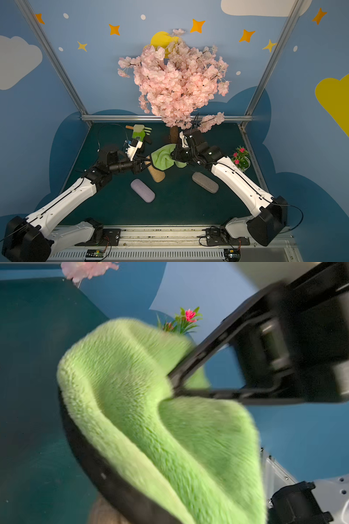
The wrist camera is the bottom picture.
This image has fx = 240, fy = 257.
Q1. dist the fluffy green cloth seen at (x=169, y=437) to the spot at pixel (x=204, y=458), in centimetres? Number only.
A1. 2.0

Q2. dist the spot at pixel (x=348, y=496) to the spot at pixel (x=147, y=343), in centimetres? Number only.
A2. 39.1

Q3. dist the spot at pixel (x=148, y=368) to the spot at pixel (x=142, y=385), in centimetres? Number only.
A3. 1.2

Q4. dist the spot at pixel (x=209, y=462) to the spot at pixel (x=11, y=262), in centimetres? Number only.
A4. 55.9

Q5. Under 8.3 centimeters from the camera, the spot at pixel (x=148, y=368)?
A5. no

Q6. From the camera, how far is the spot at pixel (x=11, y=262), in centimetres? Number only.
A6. 44.4

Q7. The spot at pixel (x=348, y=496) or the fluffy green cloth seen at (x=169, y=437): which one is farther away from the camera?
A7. spot at pixel (x=348, y=496)

